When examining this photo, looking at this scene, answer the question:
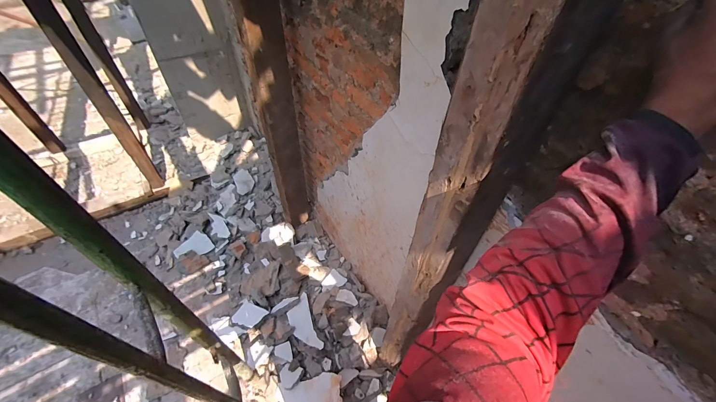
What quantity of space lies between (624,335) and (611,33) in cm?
42.0

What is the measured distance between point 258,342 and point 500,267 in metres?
1.261

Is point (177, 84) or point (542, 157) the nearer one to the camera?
point (542, 157)

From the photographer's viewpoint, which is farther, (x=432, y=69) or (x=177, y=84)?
(x=177, y=84)

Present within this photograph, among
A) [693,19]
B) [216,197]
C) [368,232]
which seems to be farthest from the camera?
[216,197]

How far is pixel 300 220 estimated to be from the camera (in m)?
1.590

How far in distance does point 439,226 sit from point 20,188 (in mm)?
534

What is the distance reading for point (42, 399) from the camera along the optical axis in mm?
1137

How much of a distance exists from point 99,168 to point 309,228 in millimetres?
1415

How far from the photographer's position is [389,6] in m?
0.608

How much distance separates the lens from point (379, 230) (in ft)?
3.454

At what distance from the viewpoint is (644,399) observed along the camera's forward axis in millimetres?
471

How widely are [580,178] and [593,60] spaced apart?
0.646 ft

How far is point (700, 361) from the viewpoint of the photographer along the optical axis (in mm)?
403

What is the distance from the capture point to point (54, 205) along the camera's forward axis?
14.70 inches

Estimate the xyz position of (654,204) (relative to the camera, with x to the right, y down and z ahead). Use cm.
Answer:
(23.3, 0.3, 24.2)

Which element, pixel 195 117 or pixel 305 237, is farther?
pixel 195 117

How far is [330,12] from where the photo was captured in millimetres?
787

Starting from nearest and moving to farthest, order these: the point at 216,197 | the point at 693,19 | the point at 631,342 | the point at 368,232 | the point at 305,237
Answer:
the point at 693,19, the point at 631,342, the point at 368,232, the point at 305,237, the point at 216,197

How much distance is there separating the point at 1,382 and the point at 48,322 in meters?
1.589

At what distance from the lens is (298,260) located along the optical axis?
1471mm

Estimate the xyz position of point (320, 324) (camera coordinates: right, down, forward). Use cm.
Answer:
(-15.7, 51.1, 127.9)

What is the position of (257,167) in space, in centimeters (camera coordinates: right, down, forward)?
(-60.1, -20.1, 185.2)
